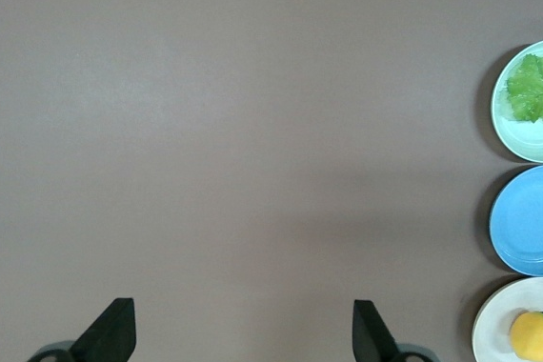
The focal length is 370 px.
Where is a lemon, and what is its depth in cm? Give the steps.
Position in the image: (533, 333)
Opposite edges: (534, 311), (534, 361)
Apparent span = 361 - 311 = 50 px
Actual span ≈ 8.3 cm
Distance = focal length * actual span / apparent span = 370 * 8.3 / 50 = 61.4 cm
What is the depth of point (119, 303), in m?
0.144
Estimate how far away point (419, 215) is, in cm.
65.0
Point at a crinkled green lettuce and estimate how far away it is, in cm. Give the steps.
Position in the image: (537, 86)
Opposite edges: (537, 56), (537, 119)
Apparent span = 119 - 56 = 63 px
Actual span ≈ 10.2 cm
Distance = focal length * actual span / apparent span = 370 * 10.2 / 63 = 59.9 cm
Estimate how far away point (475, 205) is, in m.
0.649
